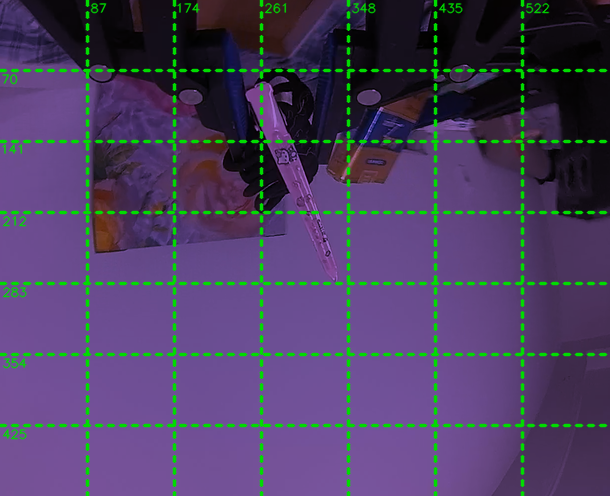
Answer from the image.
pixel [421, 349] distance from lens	729 mm
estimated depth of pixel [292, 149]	105 mm
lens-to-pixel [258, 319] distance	490 mm
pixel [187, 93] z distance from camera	71 mm
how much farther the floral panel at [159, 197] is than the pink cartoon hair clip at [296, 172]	251 mm
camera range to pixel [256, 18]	324 mm
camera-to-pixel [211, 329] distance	444 mm
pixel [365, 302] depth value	629 mm
